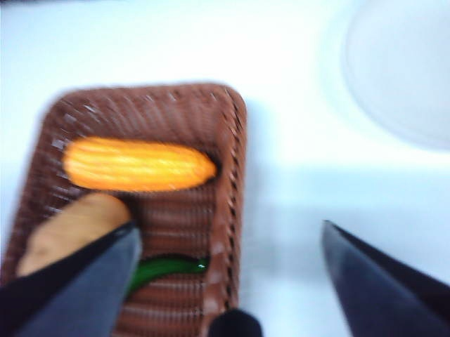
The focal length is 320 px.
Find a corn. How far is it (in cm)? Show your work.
Pixel: (137, 165)
Edge pixels: (137, 192), (141, 141)
Size in the image = √((141 - 137)² + (192 - 141)²) = 51 px
Real size ≈ 4.5 cm
Depth = focal length · real size / size in the image = 320 · 4.5 / 51 = 28.2 cm
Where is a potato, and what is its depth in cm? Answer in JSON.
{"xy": [74, 227], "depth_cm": 23.8}
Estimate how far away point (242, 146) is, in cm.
25.6
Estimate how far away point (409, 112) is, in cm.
29.2
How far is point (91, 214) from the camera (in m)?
0.245
